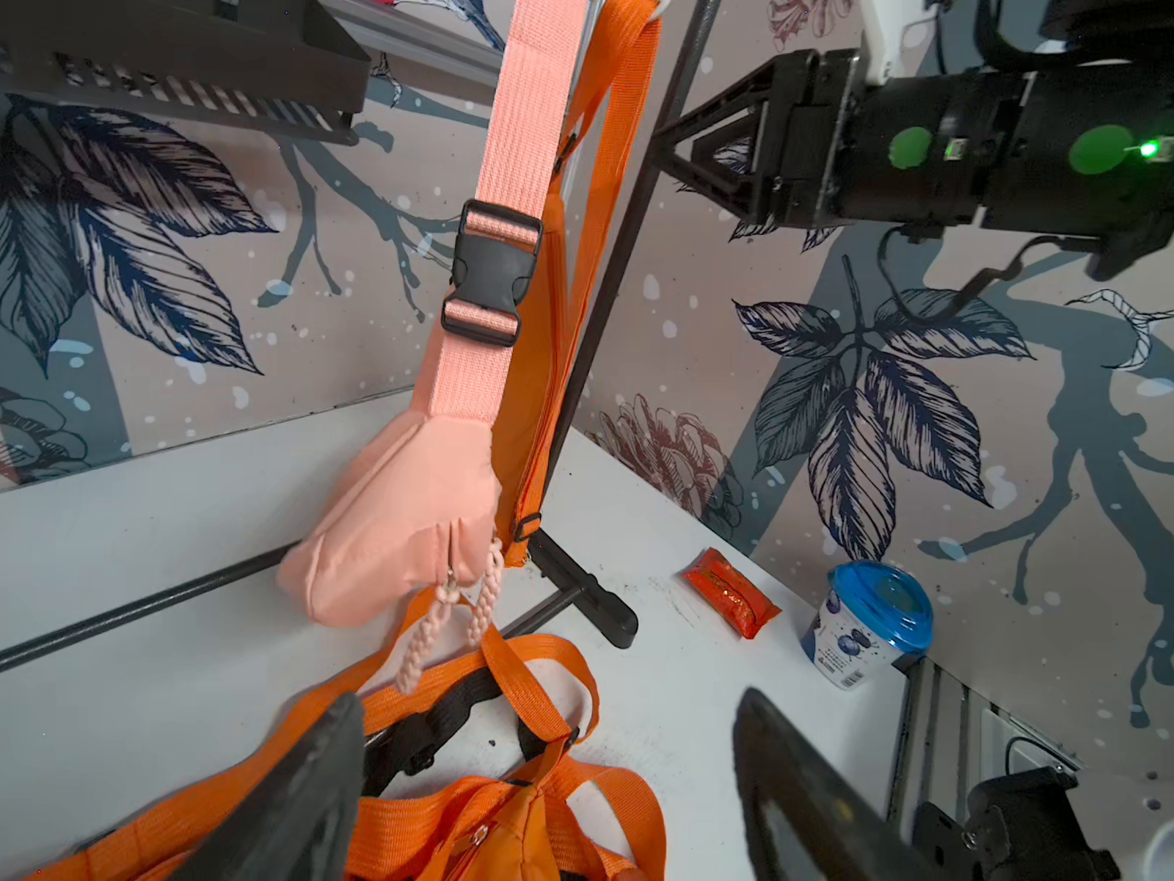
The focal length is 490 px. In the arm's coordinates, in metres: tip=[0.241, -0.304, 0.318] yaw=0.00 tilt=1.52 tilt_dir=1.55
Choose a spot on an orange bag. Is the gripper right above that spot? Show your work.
Orange bag: at (619, 59)
Going straight down, the gripper lands: below the image
Error right in the image ≈ 0.007 m
Error up in the image ≈ 0.259 m
Image right, in the arm's axes = (cos(yaw), sin(yaw)) = (cos(0.00), sin(0.00)) = (1.000, 0.000)
Image up, in the arm's axes = (-sin(yaw), cos(yaw)) = (0.000, 1.000)
Move = error right · image right + error up · image up = 0.007 · (1.000, 0.000) + 0.259 · (0.000, 1.000) = (0.007, 0.259) m
New position = tip + move = (0.241, -0.304) + (0.007, 0.259) = (0.248, -0.045) m
Distance to move = √(0.007² + 0.259²) = 0.259 m
Lined up (within 0.02 m)? 0.259 ≥ 0.02, so no
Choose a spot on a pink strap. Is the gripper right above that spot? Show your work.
Pink strap: at (463, 368)
Going straight down, the gripper lands: below the image
Error right in the image ≈ -0.037 m
Error up in the image ≈ 0.175 m
Image right, in the arm's axes = (cos(yaw), sin(yaw)) = (cos(0.00), sin(0.00)) = (1.000, 0.000)
Image up, in the arm's axes = (-sin(yaw), cos(yaw)) = (0.000, 1.000)
Move = error right · image right + error up · image up = -0.037 · (1.000, 0.000) + 0.175 · (0.000, 1.000) = (-0.037, 0.175) m
New position = tip + move = (0.241, -0.304) + (-0.037, 0.175) = (0.204, -0.129) m
Distance to move = √((-0.037)² + 0.175²) = 0.179 m
Lined up (within 0.02 m)? 0.179 ≥ 0.02, so no
